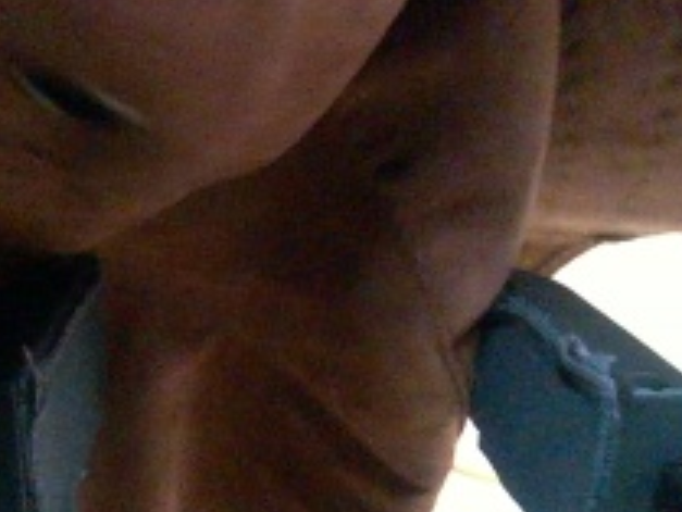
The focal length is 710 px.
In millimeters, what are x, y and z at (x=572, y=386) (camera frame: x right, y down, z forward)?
(24, 14, 80)

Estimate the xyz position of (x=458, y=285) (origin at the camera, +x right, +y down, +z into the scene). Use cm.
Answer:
(1.3, 0.4, 8.6)

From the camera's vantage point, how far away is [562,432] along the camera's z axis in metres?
0.081

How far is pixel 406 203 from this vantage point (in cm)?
8.5

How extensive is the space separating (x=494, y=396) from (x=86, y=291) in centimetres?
5.3

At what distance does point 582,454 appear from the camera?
7.8 centimetres

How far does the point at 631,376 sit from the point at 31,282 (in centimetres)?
6.8

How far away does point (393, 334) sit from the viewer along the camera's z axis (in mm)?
88

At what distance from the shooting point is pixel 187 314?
10.0cm

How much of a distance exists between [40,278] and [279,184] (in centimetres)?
3.2

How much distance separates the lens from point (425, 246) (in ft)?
0.279

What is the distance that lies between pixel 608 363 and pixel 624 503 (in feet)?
0.046

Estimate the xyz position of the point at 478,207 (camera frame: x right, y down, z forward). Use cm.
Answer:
(1.5, -0.5, 8.4)

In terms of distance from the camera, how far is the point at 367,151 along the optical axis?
0.283 ft

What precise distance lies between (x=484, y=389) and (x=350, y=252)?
0.026m

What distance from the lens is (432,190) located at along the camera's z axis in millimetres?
84

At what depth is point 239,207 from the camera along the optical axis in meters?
0.089
